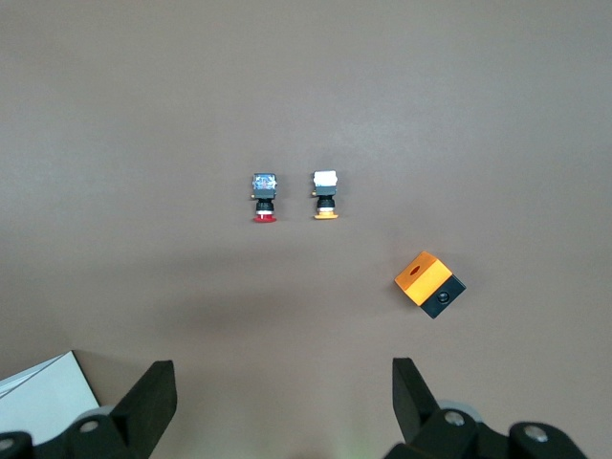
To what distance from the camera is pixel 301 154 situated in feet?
2.004

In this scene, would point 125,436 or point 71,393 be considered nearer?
point 125,436

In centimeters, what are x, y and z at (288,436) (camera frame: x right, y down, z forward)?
(-3.7, 38.0, 68.0)

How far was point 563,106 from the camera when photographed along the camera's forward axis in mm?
595

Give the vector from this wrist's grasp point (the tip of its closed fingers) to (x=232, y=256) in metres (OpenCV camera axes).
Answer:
(-0.118, -0.016, 0.471)

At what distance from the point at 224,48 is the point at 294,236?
325mm

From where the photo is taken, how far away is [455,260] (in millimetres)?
631

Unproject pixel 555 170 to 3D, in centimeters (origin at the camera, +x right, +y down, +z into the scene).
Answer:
(41.0, -10.0, 60.9)

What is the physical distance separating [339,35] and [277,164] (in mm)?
227

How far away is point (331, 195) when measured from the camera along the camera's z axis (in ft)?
1.975

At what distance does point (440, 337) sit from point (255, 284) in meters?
0.337

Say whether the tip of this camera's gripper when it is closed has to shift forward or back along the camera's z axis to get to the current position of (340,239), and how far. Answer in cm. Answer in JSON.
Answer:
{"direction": "forward", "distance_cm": 46.5}

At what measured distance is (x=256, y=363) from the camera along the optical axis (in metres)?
0.660

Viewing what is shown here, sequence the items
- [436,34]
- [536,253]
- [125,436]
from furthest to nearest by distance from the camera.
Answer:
[536,253] → [436,34] → [125,436]

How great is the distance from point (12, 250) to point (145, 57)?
0.403 metres

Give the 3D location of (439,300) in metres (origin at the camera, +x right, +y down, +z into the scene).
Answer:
(0.200, 0.107, 0.564)

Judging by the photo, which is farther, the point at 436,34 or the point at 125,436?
the point at 436,34

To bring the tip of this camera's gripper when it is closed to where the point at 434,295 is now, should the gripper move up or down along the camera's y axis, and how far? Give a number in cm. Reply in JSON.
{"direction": "down", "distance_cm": 3.9}

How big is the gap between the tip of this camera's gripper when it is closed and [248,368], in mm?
541

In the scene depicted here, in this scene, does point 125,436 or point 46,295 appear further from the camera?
point 46,295

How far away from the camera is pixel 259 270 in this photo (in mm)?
638

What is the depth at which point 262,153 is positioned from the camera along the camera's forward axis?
0.612 metres

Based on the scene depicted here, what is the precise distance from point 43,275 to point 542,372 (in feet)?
2.955

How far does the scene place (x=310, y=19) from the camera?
582mm

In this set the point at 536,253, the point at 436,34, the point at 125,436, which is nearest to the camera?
the point at 125,436

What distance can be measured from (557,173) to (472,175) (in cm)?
14.2

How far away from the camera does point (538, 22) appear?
57.9 cm
